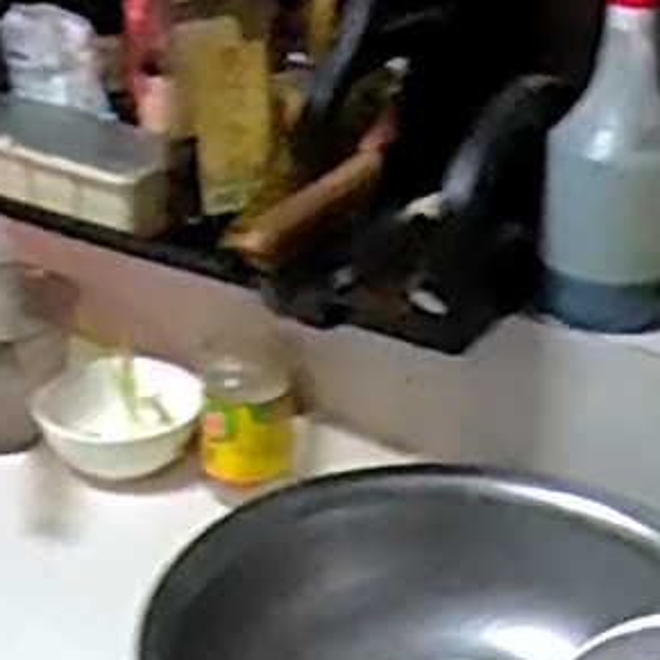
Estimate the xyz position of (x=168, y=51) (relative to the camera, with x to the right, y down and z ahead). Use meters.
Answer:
(-0.113, -0.196, 0.989)

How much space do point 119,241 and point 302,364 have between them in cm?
17.4

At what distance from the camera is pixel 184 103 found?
0.968m

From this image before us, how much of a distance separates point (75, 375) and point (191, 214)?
8.04 inches

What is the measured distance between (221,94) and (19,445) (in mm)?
359

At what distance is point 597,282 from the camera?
2.970 ft

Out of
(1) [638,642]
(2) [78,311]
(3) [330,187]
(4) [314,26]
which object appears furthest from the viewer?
(2) [78,311]

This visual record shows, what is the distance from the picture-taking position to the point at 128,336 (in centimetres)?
113.8

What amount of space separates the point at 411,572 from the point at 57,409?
0.381 meters

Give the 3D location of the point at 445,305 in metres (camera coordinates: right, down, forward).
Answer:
(0.071, -0.015, 0.879)

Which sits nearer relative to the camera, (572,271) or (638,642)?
(638,642)

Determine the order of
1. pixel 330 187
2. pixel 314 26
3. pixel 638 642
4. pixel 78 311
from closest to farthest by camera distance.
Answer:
1. pixel 638 642
2. pixel 330 187
3. pixel 314 26
4. pixel 78 311

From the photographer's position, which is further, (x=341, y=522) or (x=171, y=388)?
(x=171, y=388)

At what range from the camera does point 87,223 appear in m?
1.037

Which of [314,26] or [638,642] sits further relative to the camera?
[314,26]

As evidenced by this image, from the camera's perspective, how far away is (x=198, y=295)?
1.143 meters

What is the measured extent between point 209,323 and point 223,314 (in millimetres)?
13

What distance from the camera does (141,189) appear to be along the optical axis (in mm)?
1019

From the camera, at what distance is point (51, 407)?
1.124m

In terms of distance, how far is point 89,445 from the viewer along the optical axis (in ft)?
3.458

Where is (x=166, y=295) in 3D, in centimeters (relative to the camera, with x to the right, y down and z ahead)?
(-13.1, -2.7, 113.2)

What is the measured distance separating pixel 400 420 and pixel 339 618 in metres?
0.272

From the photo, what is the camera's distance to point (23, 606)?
1.167 m
